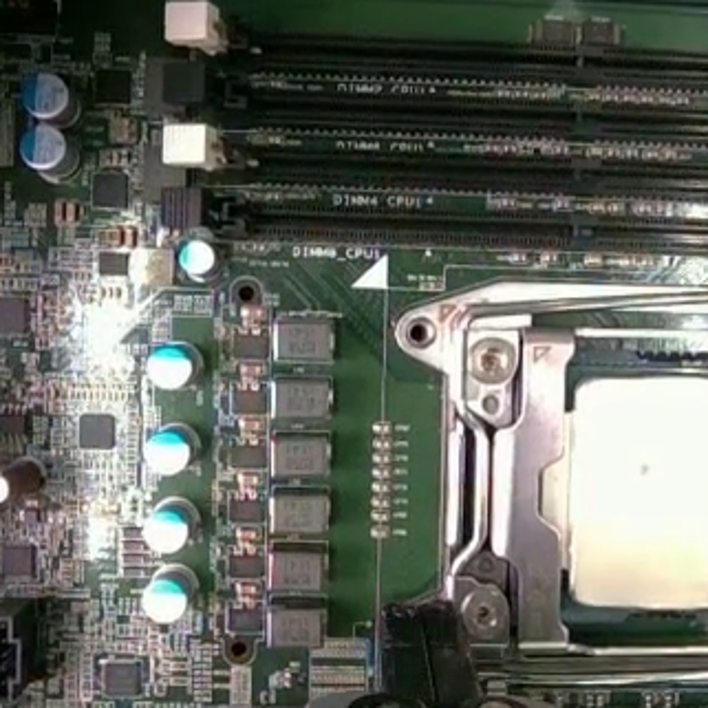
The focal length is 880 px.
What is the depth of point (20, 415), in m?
0.161
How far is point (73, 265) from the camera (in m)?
0.162
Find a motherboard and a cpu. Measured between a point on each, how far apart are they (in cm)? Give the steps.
Motherboard: pixel (7, 250), depth: about 16.1 cm
Cpu: pixel (673, 490), depth: about 16.1 cm
Gap in the image plane: about 13.1 cm
Depth gap = 16.1 - 16.1 = 0.0 cm
Straight-line distance = sqrt(gap in the image plane^2 + depth gap^2) = sqrt(13.1^2 + 0.0^2) = 13.1 cm
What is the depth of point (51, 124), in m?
0.157
